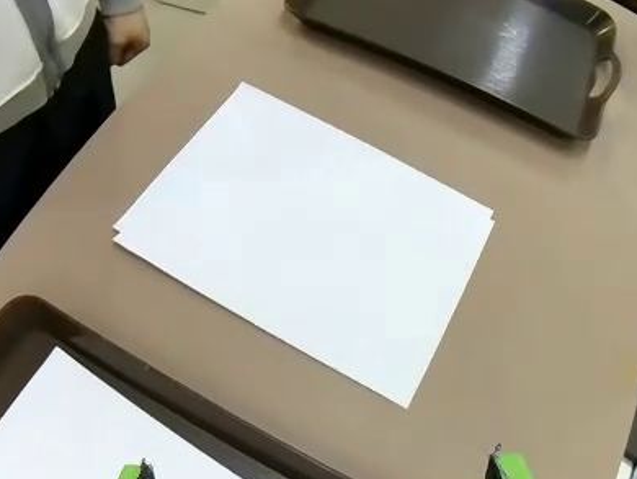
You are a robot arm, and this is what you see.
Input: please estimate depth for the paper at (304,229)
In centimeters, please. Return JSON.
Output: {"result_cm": 53.8}
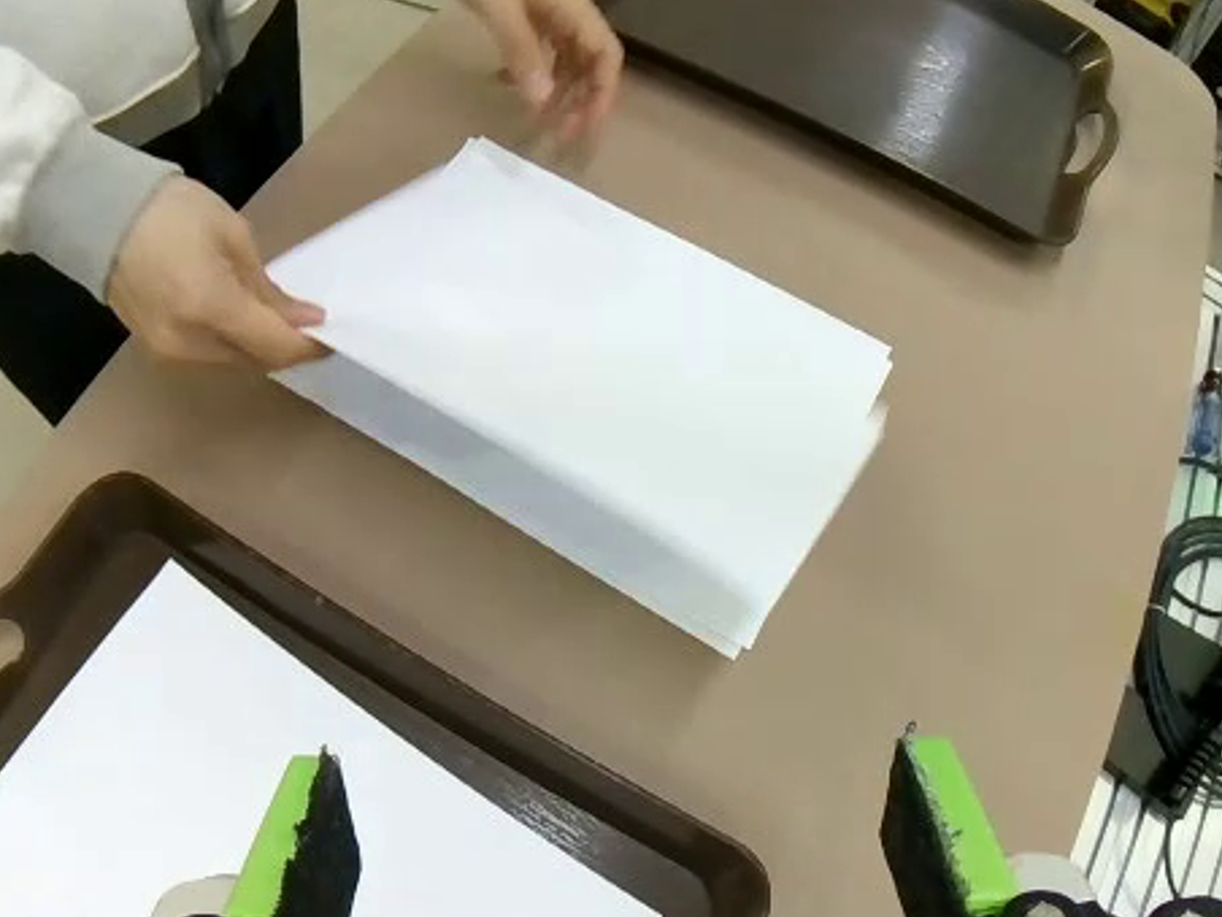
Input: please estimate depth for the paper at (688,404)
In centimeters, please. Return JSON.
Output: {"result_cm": 53.6}
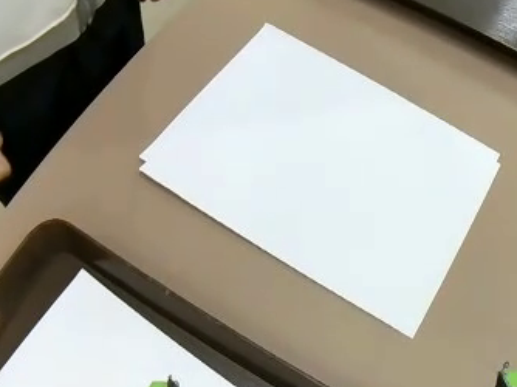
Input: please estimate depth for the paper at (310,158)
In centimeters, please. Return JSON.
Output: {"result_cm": 54.0}
